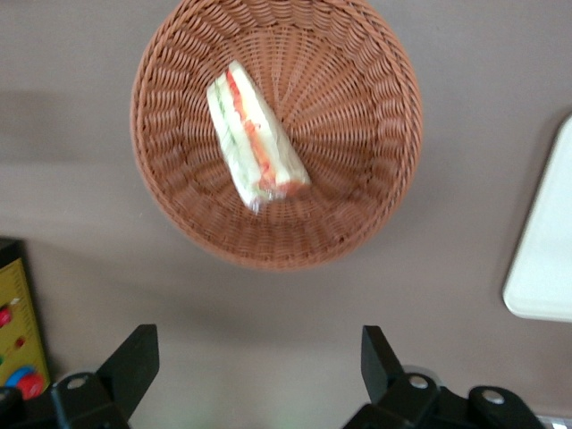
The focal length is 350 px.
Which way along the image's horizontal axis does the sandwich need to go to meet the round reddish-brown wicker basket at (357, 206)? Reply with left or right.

Right.

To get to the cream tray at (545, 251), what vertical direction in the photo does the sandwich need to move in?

Down.

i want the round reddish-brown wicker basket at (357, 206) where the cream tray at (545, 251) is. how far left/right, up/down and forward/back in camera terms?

Right by 23.7 centimeters, down by 5.5 centimeters, forward by 3.1 centimeters.

